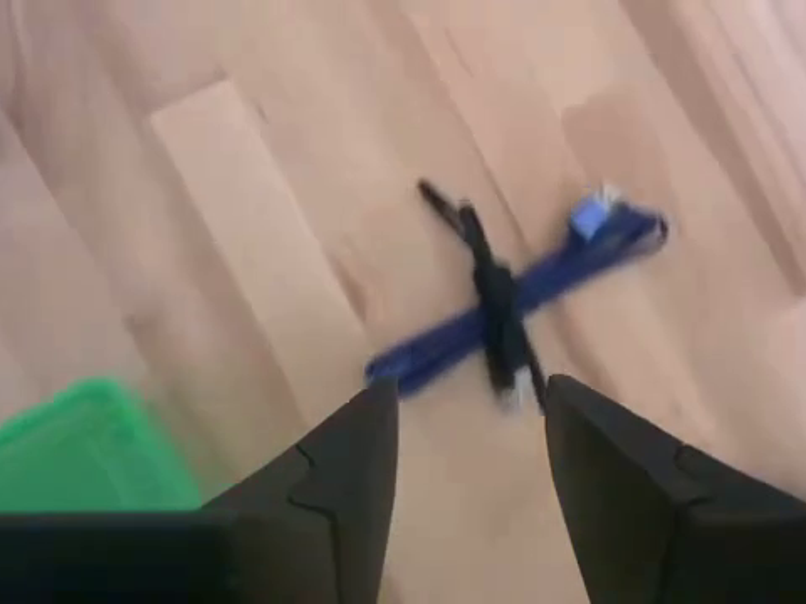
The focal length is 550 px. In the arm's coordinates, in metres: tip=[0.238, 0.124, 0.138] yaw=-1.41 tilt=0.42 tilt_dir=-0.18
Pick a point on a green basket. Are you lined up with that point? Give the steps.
Green basket: pixel (81, 455)
Where the gripper would land: (401, 356)
Offset right in the picture ≈ -0.139 m
Offset up in the picture ≈ -0.042 m
Picture right, in the arm's axes = (cos(yaw), sin(yaw)) = (cos(-1.41), sin(-1.41)) = (0.160, -0.987)
Picture up, in the arm's axes = (-sin(yaw), cos(yaw)) = (0.987, 0.160)
Move = offset right * picture right + offset up * picture up = -0.139 * (0.160, -0.987) + (-0.042) * (0.987, 0.160) = (-0.064, 0.130) m
Target = tip + move = (0.238, 0.124) + (-0.064, 0.130) = (0.174, 0.254) m
Length of the move = sqrt((-0.064)^2 + 0.130^2) = 0.145 m
Lined up (within 0.02 m)? 0.145 >= 0.02, so no
